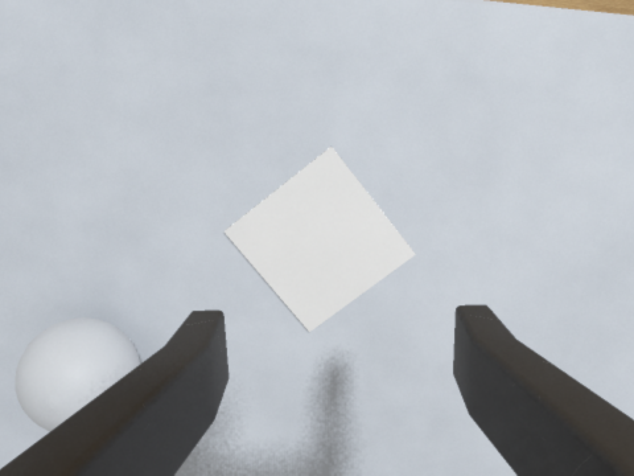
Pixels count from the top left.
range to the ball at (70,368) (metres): 0.269
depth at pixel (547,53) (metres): 0.274
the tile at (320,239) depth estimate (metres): 0.299
